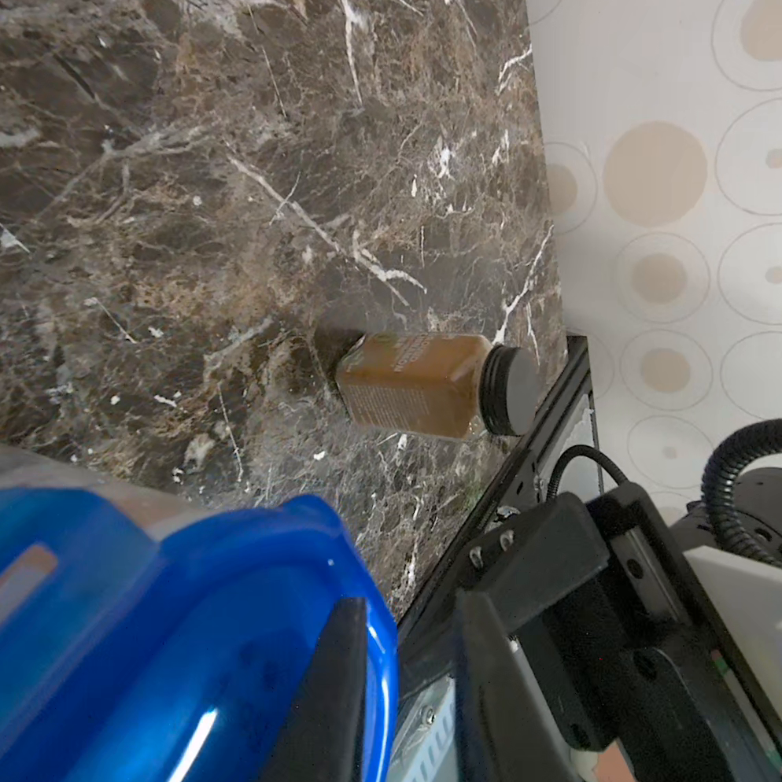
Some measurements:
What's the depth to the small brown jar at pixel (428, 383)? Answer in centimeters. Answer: Looks like 26.8 cm.
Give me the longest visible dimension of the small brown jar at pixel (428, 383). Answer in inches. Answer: Roughly 4.4 in.
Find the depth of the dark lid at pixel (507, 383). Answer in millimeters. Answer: 250 mm.
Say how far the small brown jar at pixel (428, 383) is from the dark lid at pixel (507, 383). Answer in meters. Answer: It's about 0.041 m.
